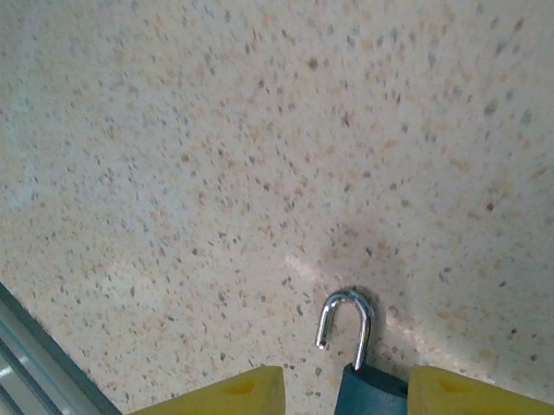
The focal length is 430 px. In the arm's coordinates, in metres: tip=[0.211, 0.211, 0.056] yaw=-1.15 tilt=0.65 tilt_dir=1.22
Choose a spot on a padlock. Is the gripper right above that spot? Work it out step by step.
Padlock: pixel (370, 404)
Where the gripper would land: (416, 335)
Gap right in the picture ≈ -0.011 m
Gap up in the picture ≈ -0.020 m
Picture right, in the arm's axes = (cos(yaw), sin(yaw)) = (cos(-1.15), sin(-1.15)) = (0.408, -0.913)
Picture up, in the arm's axes = (-sin(yaw), cos(yaw)) = (0.913, 0.408)
Move = gap right * picture right + gap up * picture up = -0.011 * (0.408, -0.913) + (-0.020) * (0.913, 0.408) = (-0.023, 0.002) m
Goal = tip + move = (0.211, 0.211) + (-0.023, 0.002) = (0.188, 0.213) m
Distance to move = sqrt((-0.023)^2 + 0.002^2) = 0.023 m
Lined up (within 0.02 m)? 0.023 >= 0.02, so no
